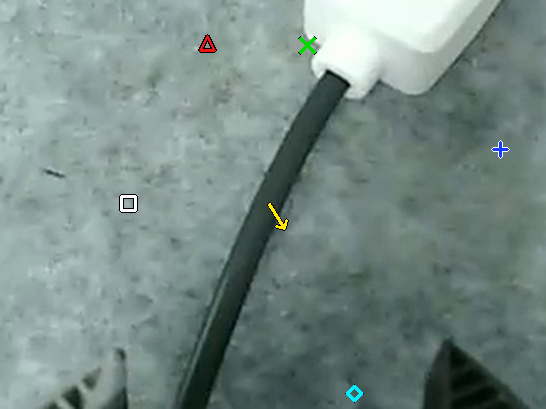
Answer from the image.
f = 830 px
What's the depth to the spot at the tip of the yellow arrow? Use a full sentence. The spot at the tip of the yellow arrow is at a depth of 15.6 centimeters.
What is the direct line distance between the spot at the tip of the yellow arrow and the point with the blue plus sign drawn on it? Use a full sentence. A straight line from the spot at the tip of the yellow arrow to the point with the blue plus sign drawn on it would be 4.3 centimeters long.
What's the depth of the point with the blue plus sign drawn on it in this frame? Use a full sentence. The camera is separated from the point with the blue plus sign drawn on it by 15.8 centimeters.
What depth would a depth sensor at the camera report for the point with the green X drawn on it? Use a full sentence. By my estimate, the point with the green X drawn on it is 16.6 centimeters from the camera.
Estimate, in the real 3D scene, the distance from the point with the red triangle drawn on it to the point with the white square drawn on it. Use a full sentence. The segment joining the point with the red triangle drawn on it and the point with the white square drawn on it has a length of 3.6 centimeters.
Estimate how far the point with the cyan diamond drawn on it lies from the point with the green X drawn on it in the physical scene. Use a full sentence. The direct distance between the point with the green X drawn on it and the point with the cyan diamond drawn on it works out to 6.8 centimeters.
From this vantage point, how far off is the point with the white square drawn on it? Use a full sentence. Seen from the camera, the point with the white square drawn on it lies at a depth of 15.9 centimeters.
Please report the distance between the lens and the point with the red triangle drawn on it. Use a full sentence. The depth at the point with the red triangle drawn on it is 16.8 centimeters.
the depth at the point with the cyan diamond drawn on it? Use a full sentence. The point with the cyan diamond drawn on it lies at roughly 14.6 centimeters from the camera.
